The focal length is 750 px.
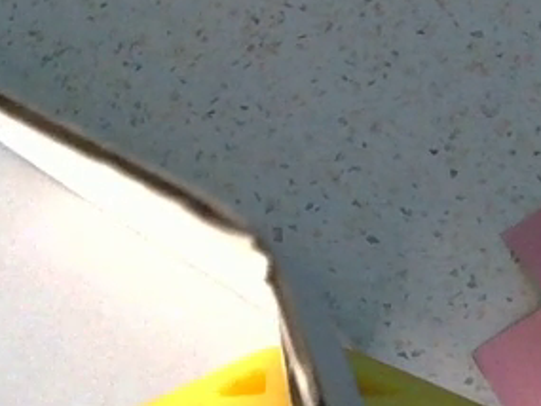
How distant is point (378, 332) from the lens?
21.6 cm

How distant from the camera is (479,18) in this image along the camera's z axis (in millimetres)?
226

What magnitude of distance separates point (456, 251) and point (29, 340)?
130 mm

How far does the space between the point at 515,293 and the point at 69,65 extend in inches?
6.27

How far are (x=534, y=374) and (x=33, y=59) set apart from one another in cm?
18.6

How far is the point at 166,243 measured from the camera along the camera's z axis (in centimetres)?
23.1

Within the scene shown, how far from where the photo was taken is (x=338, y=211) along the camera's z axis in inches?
8.82

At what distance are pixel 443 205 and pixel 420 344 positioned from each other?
4.0 cm

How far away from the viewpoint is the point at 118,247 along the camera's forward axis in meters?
0.233

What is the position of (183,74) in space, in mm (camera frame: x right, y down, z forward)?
(-28, -42, 241)

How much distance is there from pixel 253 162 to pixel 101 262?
55mm

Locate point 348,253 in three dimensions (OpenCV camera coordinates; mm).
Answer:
(23, 14, 221)

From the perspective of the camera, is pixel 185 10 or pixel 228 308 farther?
pixel 185 10

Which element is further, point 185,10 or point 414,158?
point 185,10

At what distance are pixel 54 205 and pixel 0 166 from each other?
0.081ft

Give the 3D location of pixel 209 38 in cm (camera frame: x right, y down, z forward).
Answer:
(-2.0, -5.4, 24.2)

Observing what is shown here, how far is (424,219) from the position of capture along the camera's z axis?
219 mm

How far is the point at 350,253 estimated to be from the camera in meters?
0.221

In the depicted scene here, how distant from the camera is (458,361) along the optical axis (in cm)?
21.0

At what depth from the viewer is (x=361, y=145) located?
22.6 cm

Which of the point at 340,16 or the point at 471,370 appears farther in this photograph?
the point at 340,16
